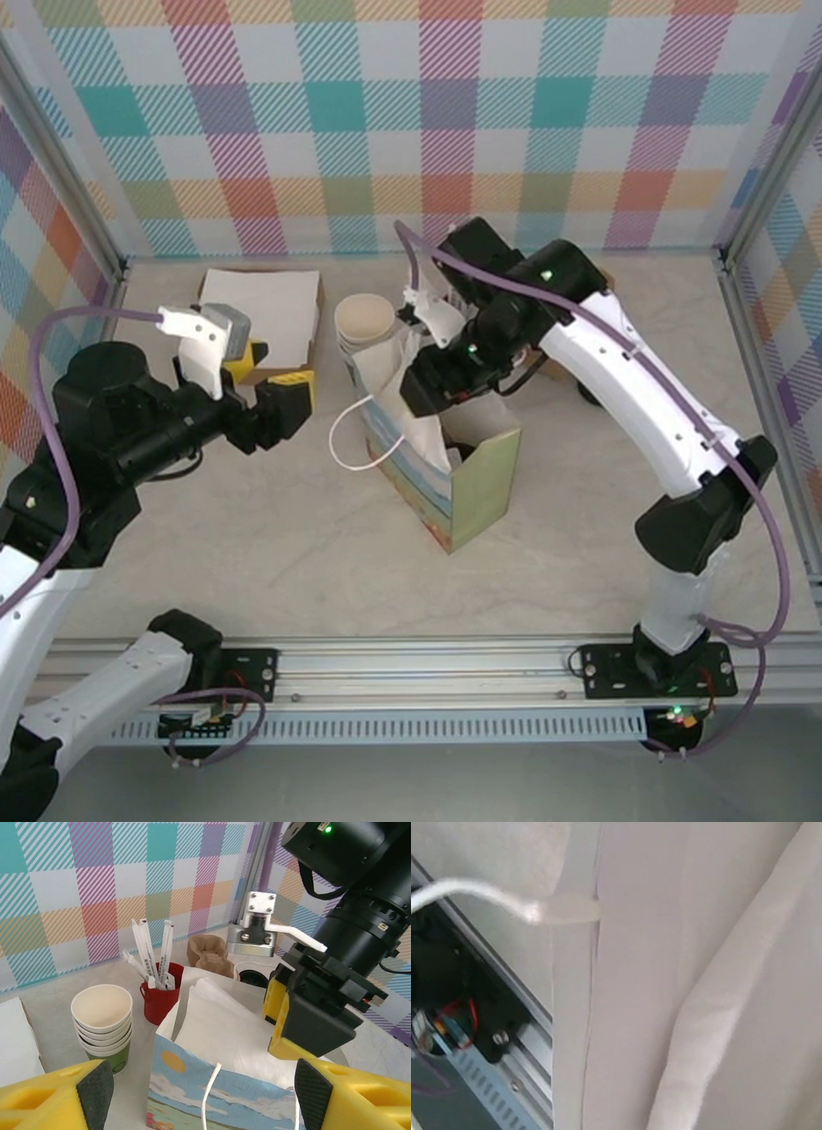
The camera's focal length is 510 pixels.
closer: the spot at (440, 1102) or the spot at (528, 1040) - the spot at (528, 1040)
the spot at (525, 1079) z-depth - 0.493 m
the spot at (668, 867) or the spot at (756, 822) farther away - the spot at (756, 822)
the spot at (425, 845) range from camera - 0.542 m
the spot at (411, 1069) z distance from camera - 0.587 m
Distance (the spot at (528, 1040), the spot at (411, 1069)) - 0.179 m
